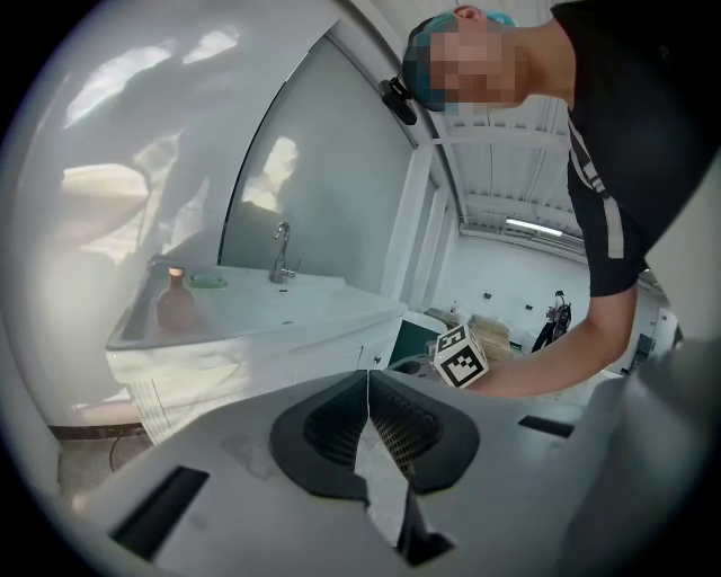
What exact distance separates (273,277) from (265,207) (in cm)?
37.4

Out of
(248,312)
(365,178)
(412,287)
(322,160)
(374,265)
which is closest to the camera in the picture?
(248,312)

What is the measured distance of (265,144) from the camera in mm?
624

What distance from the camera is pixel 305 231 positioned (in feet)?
3.188

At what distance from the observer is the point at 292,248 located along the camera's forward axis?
92.8 centimetres

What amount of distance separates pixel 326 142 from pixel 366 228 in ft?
2.443

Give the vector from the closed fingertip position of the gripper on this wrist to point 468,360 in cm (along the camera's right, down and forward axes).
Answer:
(14.4, 5.3, 10.2)

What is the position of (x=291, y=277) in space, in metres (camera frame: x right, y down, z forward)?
(-0.320, -0.042, 0.725)

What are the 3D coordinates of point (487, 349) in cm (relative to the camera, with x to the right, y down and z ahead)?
(134.5, 68.2, 153.9)

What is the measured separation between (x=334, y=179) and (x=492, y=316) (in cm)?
488.2

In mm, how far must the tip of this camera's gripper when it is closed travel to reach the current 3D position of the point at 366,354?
572

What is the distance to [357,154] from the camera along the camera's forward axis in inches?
44.24

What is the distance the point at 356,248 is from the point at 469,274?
13.139 feet

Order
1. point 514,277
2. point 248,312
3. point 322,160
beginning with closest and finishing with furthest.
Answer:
1. point 248,312
2. point 322,160
3. point 514,277

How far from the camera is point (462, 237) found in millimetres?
4242

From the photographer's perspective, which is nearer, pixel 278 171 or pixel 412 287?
pixel 278 171

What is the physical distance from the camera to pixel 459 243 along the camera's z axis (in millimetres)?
4269

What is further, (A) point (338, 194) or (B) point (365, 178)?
(B) point (365, 178)

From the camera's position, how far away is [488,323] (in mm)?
2061

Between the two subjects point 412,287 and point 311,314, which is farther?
point 412,287

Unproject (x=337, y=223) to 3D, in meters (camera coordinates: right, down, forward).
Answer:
(-0.181, -0.453, 1.161)

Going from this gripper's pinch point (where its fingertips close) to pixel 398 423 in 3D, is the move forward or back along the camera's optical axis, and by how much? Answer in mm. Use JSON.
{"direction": "back", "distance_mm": 34}

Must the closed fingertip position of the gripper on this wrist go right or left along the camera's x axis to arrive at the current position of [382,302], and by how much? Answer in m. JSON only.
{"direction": "right", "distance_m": 0.093}

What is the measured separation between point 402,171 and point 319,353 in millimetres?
2052

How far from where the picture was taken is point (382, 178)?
4.758 ft

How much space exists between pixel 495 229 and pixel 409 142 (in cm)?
373.4

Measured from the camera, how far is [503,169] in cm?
197.6
